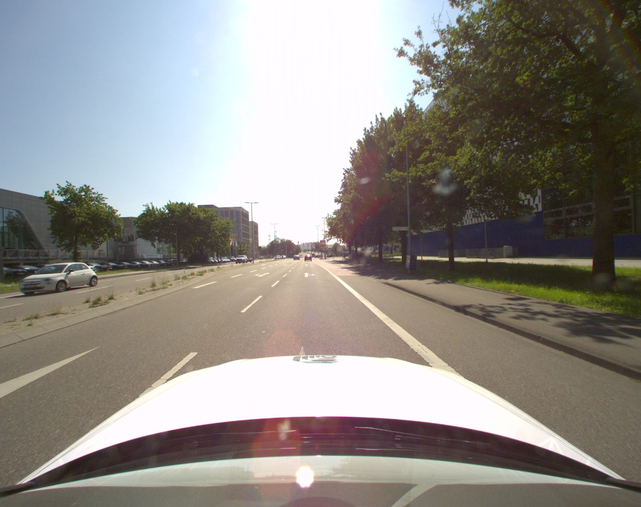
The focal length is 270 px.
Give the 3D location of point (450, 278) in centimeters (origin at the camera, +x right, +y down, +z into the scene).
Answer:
(612, 116, 1298)

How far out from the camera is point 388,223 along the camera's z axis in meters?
28.7

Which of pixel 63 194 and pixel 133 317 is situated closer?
pixel 133 317

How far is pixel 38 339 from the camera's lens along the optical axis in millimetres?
4857

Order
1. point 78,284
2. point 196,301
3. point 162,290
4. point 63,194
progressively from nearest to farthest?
point 196,301 < point 162,290 < point 78,284 < point 63,194

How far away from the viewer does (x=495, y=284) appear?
991cm

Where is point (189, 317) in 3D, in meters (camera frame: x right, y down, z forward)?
(-3.26, 1.58, 6.60)

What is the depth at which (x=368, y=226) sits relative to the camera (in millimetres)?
38879

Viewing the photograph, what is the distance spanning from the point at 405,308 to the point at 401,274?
36.5 ft

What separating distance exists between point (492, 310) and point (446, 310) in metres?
1.00

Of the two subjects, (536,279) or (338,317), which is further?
(536,279)

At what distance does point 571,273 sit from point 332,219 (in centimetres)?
5659

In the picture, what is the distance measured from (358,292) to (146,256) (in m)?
68.9

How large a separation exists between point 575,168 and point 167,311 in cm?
1786

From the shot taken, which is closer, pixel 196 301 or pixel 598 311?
pixel 598 311

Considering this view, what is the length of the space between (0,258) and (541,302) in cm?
3420

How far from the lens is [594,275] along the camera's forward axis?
10.00m

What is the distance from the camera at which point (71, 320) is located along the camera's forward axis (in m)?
5.93

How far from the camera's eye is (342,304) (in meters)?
8.28

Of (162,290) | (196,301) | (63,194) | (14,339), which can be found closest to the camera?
(14,339)

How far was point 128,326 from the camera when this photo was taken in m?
5.76

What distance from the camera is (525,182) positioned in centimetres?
1590

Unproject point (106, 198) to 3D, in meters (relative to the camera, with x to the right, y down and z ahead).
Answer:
(-22.43, -5.65, 27.38)
